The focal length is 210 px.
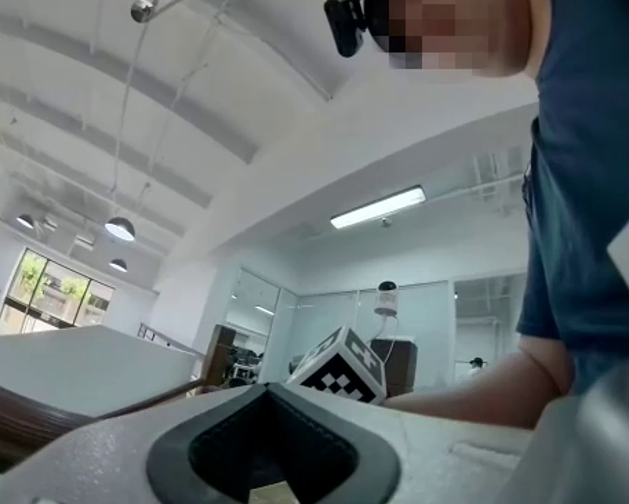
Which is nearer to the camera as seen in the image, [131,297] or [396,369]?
[396,369]

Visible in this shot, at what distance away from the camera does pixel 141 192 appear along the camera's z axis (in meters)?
3.271

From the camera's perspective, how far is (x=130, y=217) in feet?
12.121

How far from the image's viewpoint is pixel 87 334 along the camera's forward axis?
2.669ft

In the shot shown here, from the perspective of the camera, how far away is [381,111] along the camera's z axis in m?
1.318

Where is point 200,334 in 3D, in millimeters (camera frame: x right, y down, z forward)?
(-1447, 1052, 2267)

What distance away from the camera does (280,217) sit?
161.9 centimetres

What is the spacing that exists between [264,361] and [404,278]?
244.3 centimetres

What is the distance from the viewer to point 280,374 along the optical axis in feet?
10.068

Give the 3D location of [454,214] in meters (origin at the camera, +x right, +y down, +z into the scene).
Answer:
(1.923, -0.545, 2.717)

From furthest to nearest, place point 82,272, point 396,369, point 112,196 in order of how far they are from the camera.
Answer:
point 82,272 > point 112,196 > point 396,369

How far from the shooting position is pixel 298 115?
233.9 centimetres

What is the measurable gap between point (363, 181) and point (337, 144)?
0.451m

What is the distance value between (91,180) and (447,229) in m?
6.267

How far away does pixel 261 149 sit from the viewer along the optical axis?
2770 mm

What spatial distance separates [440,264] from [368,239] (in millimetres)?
1184

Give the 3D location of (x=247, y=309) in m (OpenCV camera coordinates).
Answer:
(-1.245, 1.085, 3.659)

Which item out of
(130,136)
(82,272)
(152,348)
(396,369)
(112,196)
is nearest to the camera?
(396,369)

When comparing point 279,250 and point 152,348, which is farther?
point 279,250

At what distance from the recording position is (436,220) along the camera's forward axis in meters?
2.848

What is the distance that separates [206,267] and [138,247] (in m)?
3.802

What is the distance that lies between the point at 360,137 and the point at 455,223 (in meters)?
2.096

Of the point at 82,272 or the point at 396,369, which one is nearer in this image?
the point at 396,369
